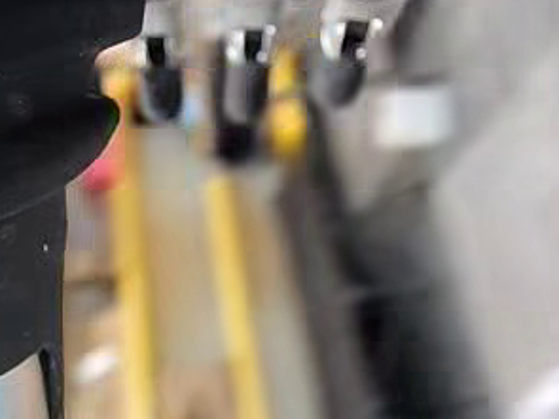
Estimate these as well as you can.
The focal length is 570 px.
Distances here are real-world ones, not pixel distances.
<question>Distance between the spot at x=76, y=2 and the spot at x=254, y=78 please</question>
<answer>about 4.8 in</answer>
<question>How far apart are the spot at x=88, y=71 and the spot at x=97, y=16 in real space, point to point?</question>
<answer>about 0.3 in</answer>
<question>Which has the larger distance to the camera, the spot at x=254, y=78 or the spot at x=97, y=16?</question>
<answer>the spot at x=254, y=78</answer>
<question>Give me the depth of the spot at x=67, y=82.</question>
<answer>about 2.5 in</answer>
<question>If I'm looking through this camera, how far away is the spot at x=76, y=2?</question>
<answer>about 2.2 in</answer>
